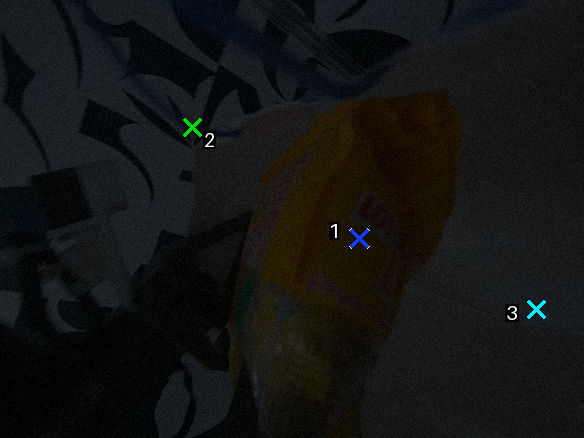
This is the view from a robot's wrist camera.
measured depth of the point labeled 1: 6.9 cm
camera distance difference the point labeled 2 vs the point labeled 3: 29.1 cm
